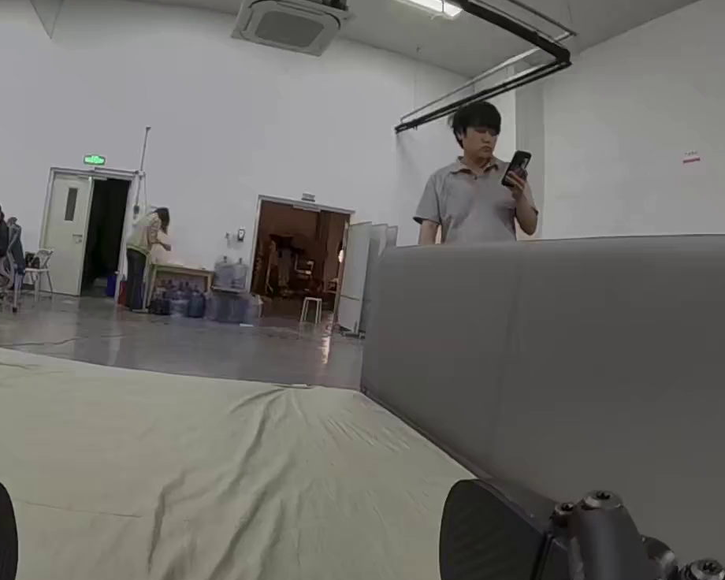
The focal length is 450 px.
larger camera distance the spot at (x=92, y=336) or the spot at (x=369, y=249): The spot at (x=369, y=249)
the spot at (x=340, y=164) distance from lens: 7.86 m
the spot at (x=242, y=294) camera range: 6.51 m
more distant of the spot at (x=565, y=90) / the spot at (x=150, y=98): The spot at (x=565, y=90)
